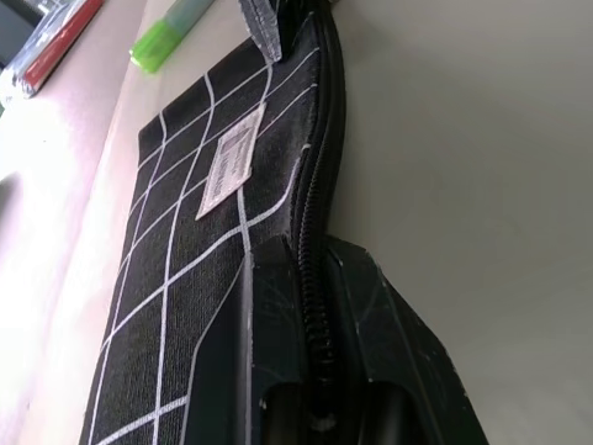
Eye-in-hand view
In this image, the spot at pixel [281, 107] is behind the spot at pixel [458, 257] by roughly 4.5 cm.
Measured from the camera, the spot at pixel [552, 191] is 11.0 cm away.
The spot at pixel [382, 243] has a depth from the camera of 12.8 cm.
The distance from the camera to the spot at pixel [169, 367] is 13.2 cm.
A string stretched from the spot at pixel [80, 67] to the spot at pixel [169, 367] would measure 46.4 cm.
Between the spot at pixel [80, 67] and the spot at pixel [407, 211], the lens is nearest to the spot at pixel [407, 211].
